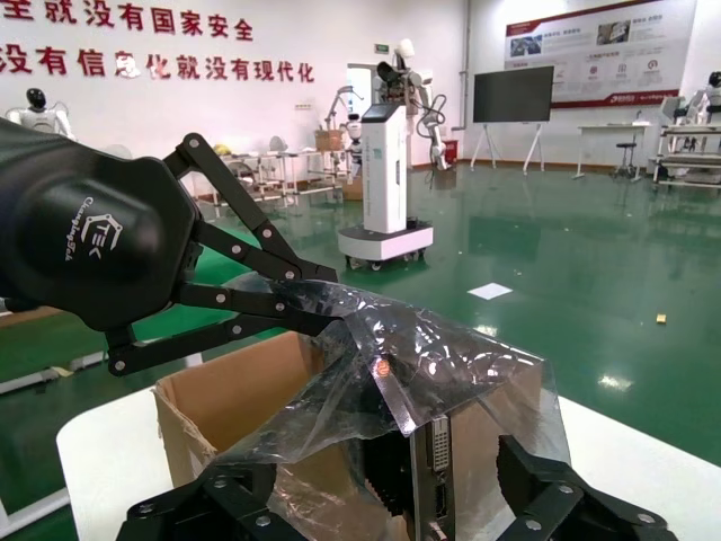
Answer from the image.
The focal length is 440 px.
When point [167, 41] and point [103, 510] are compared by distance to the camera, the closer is point [103, 510].
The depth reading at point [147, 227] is 19 centimeters.
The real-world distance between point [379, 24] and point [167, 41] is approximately 264 centimeters.
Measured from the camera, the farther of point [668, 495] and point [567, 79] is point [567, 79].
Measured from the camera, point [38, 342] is 243 centimeters away.
